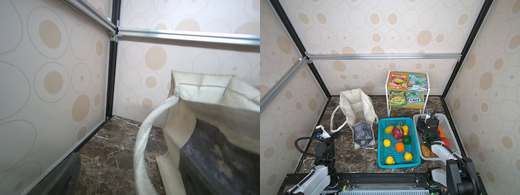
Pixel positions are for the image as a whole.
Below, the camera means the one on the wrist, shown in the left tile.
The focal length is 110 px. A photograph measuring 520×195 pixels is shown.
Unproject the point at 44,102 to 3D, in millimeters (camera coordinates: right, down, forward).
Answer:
(-224, 14, 284)

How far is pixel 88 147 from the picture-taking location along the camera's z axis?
0.380 m

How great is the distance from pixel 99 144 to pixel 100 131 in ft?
0.259

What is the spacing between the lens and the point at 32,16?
22.4 cm

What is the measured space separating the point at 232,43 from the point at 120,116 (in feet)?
1.955

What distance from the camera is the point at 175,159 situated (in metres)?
0.237

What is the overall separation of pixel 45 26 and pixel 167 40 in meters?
0.458

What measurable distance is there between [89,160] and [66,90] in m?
0.216

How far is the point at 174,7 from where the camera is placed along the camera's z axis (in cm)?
46.8

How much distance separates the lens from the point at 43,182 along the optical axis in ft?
0.215

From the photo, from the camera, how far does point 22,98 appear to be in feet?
0.768

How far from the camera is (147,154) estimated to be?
0.389 m

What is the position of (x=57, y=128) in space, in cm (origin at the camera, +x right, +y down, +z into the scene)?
(-22.7, 9.1, 33.8)

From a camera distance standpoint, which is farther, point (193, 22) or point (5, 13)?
point (193, 22)

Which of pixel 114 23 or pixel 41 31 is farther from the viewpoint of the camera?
pixel 114 23

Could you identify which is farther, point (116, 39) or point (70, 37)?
point (116, 39)

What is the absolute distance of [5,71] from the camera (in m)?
0.200
